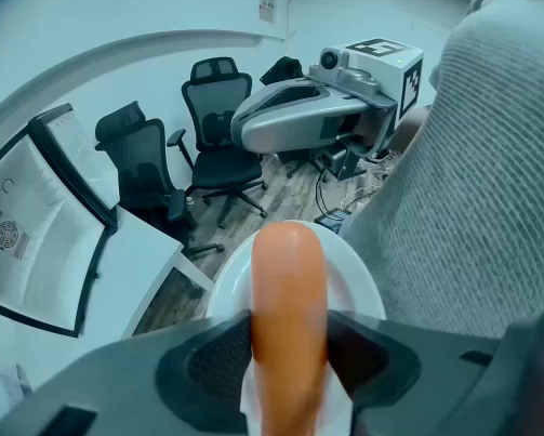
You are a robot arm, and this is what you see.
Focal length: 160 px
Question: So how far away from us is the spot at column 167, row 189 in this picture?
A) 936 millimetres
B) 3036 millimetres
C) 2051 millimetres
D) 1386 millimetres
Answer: A)

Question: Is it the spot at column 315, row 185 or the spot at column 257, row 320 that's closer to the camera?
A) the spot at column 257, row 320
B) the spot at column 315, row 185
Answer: A)

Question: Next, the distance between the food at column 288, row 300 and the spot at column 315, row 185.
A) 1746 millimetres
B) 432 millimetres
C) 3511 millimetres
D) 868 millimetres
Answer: A)

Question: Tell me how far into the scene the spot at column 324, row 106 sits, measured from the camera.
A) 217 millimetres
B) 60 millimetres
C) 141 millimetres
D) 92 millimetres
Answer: D)

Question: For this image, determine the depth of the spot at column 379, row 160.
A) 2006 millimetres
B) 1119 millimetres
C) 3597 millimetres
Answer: A)

